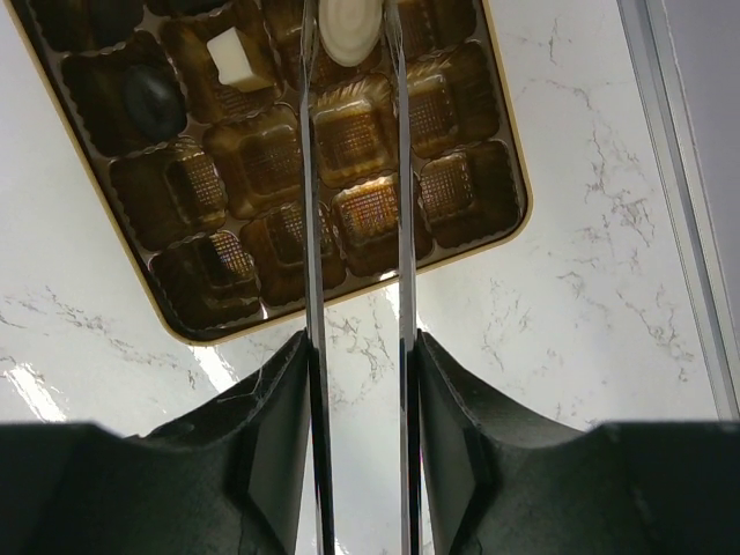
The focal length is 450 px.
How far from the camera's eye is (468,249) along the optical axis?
21.4 cm

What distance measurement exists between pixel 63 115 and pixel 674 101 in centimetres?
32.1

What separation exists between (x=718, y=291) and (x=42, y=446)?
0.378 meters

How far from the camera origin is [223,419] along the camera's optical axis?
79 mm

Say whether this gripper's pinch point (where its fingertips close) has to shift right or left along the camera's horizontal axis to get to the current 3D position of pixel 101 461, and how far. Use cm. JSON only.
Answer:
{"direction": "left", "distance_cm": 2.0}

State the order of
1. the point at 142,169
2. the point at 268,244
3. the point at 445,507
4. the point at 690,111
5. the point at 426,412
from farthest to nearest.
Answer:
the point at 690,111, the point at 268,244, the point at 142,169, the point at 426,412, the point at 445,507

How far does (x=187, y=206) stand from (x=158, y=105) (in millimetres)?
58

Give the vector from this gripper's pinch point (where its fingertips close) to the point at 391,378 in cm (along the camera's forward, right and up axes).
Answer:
(14.0, 1.7, -4.3)

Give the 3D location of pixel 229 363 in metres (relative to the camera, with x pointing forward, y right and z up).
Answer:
(0.274, -0.084, -0.052)

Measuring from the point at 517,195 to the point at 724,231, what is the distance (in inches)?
7.21

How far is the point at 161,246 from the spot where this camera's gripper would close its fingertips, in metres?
0.115

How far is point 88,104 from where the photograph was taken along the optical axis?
0.185 metres

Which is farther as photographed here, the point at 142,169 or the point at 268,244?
the point at 268,244

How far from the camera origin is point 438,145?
0.783ft

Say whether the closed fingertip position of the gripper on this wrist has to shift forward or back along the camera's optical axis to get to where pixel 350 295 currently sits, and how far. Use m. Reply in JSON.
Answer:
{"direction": "forward", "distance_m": 0.062}

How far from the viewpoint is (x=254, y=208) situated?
0.754 ft

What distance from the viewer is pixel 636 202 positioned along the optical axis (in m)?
0.276

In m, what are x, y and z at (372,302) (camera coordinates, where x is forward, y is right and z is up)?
(0.274, 0.003, -0.014)

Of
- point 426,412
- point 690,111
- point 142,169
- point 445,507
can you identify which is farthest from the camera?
point 690,111

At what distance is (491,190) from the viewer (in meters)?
0.233

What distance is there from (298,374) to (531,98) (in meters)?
0.217

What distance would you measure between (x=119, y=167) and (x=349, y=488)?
24.1cm

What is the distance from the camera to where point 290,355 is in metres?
0.118

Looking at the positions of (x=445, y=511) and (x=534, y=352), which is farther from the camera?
(x=534, y=352)

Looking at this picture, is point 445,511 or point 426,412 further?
point 426,412

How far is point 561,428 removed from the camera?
7.3 centimetres

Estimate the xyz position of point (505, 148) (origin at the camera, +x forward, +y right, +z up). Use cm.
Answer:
(20.4, 6.2, 5.9)
